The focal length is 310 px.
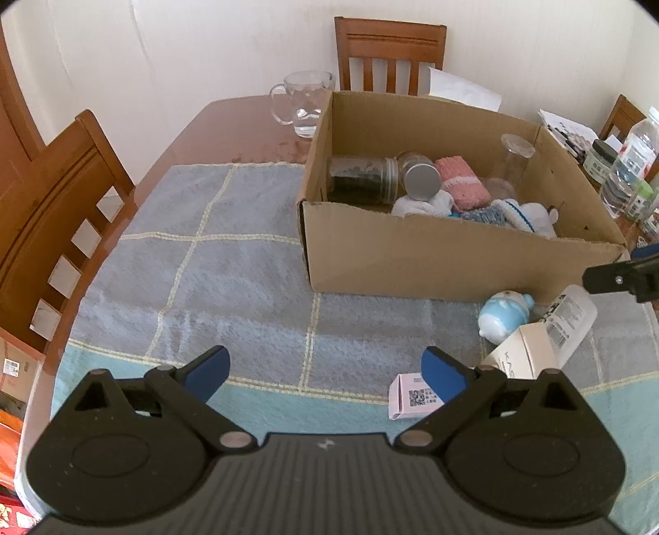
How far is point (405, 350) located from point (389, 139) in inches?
10.11

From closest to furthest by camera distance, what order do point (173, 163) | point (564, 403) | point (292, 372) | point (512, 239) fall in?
1. point (564, 403)
2. point (512, 239)
3. point (292, 372)
4. point (173, 163)

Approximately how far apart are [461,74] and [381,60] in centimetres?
30.6

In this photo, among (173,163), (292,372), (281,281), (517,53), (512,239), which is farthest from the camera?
(517,53)

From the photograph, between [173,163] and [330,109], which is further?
[173,163]

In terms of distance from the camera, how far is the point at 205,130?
0.48 metres

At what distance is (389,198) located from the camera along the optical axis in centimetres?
31.0

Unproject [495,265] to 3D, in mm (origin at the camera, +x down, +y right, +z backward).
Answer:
(-10, 126, -206)

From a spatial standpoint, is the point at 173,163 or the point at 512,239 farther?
the point at 173,163

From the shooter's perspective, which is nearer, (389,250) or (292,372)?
(389,250)

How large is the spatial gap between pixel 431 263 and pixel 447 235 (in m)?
0.03

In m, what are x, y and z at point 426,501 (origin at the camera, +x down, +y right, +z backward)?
(0.038, 0.017, -0.041)

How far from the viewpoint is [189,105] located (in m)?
1.01

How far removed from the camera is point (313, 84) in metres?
0.37

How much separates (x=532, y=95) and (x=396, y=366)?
1.25 meters

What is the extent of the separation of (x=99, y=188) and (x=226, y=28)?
794mm

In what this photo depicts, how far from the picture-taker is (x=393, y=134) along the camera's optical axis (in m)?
0.34

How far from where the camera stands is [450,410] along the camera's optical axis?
2.72 inches

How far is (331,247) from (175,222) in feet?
0.73

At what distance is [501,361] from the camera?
7.35 inches

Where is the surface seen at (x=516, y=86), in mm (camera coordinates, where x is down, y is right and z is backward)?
(-731, 720, -837)

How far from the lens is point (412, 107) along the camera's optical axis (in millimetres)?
309

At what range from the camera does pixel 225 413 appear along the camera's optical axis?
0.21 meters
